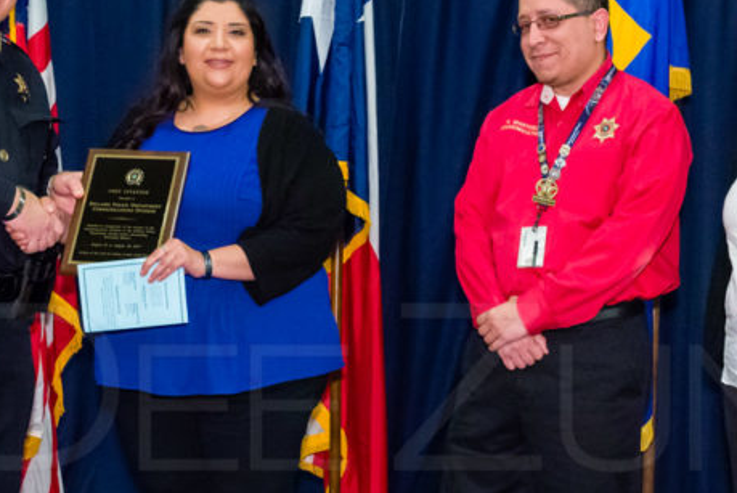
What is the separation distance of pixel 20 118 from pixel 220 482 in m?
0.86

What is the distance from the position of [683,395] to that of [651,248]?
1.56 meters

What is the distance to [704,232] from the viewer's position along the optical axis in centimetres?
427

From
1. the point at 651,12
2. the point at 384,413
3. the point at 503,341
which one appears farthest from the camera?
the point at 384,413

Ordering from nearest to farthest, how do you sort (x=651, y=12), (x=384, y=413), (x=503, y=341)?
(x=503, y=341), (x=651, y=12), (x=384, y=413)

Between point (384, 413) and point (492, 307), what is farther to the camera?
point (384, 413)

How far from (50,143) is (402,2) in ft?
5.11

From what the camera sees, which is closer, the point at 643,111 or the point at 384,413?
the point at 643,111

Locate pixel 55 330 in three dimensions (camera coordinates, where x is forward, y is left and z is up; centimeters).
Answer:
(403, 85, -23)

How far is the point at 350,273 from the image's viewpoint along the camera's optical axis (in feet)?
12.9

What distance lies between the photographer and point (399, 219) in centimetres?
450

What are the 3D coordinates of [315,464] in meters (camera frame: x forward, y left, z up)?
(3.90, 0.14, -0.58)

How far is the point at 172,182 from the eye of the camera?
114 inches

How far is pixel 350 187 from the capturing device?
12.6ft

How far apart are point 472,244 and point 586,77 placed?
41 centimetres

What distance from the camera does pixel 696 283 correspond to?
14.1 feet

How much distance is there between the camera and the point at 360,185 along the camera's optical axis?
12.8 ft

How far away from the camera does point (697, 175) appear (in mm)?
4317

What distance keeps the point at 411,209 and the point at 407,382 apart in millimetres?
530

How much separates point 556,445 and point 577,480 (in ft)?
0.27

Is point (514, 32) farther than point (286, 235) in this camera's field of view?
Yes

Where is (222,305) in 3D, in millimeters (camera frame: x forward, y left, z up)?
(2976, 294, -121)

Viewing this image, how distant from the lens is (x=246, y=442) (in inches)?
117
